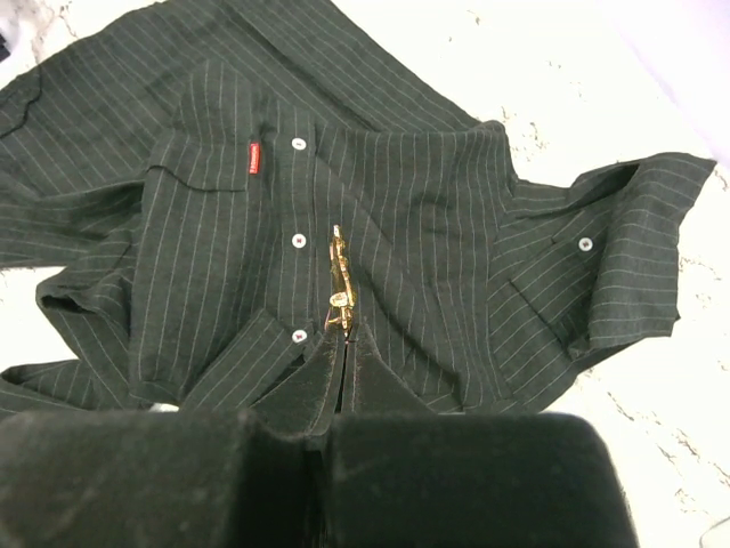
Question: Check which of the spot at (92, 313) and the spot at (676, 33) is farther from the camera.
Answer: I think the spot at (676, 33).

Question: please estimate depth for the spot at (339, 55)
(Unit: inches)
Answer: 17.3 inches from the camera.

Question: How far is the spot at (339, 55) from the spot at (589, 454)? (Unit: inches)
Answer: Looks like 18.5 inches.

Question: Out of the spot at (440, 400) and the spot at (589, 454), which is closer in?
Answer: It looks like the spot at (589, 454) is nearer.

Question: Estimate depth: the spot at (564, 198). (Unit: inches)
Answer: It's roughly 16.0 inches from the lens.

